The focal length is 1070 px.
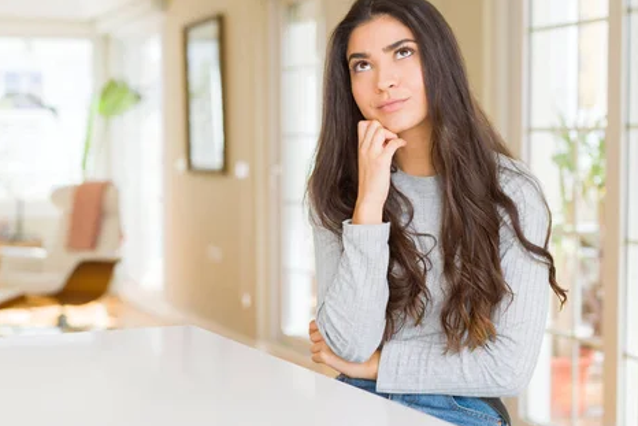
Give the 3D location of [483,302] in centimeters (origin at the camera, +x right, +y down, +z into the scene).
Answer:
(24, 13, 157)

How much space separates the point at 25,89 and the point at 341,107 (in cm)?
782

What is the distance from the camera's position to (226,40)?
6522 mm

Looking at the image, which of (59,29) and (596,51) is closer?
(596,51)

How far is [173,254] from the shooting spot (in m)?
7.64

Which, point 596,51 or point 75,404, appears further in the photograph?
point 596,51

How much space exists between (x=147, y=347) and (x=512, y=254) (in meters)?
0.56

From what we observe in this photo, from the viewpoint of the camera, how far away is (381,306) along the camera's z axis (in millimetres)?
1600

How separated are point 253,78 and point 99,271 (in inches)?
63.1

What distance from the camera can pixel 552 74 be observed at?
12.8 feet

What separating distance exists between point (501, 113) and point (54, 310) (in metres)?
5.20

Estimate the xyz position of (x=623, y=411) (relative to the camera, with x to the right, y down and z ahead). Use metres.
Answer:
(1.02, 0.66, 3.58)

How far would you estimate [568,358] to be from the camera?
3875 mm

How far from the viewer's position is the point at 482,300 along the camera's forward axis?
1.57 meters

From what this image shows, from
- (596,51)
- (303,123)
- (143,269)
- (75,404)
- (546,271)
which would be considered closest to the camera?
(75,404)

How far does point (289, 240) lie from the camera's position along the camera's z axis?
600 cm

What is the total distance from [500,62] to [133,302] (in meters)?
5.19

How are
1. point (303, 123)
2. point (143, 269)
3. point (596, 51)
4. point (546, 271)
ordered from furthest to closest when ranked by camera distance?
1. point (143, 269)
2. point (303, 123)
3. point (596, 51)
4. point (546, 271)

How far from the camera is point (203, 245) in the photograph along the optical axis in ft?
23.1

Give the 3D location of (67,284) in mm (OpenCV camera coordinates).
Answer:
(-1552, 440, 6561)

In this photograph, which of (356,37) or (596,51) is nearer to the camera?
(356,37)

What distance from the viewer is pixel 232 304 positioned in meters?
6.60

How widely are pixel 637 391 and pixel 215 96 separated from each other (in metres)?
3.80
